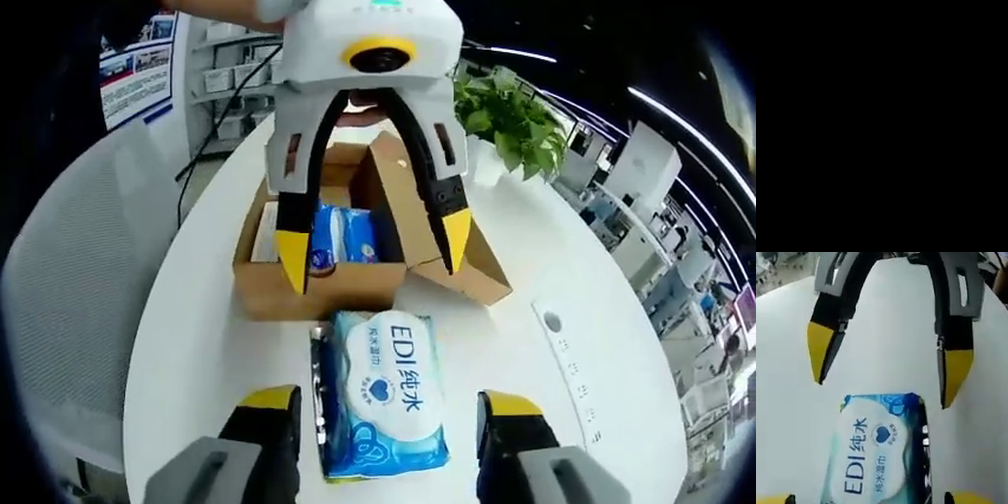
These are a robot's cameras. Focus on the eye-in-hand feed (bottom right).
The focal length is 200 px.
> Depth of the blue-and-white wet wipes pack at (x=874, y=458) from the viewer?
16.7 cm
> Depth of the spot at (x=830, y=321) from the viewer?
12.7 cm
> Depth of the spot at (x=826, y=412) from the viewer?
28.1 cm
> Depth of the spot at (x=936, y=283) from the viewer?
12.1 cm
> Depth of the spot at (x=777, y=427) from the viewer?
27.8 cm
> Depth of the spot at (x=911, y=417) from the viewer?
19.9 cm
